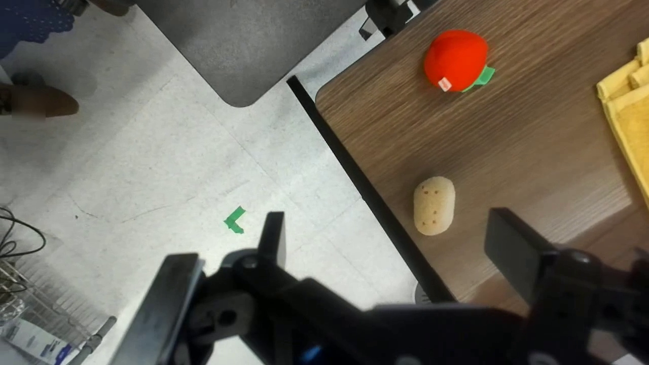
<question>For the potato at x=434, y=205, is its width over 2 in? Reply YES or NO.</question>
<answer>NO</answer>
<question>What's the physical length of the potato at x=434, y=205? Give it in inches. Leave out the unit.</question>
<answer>2.3</answer>
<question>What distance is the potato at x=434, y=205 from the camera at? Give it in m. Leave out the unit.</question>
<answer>0.353</answer>
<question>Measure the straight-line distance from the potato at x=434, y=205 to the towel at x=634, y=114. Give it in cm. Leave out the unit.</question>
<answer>21.4</answer>
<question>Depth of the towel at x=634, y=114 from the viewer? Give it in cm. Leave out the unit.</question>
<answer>36.0</answer>
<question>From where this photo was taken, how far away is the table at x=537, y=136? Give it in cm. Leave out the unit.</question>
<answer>37.3</answer>
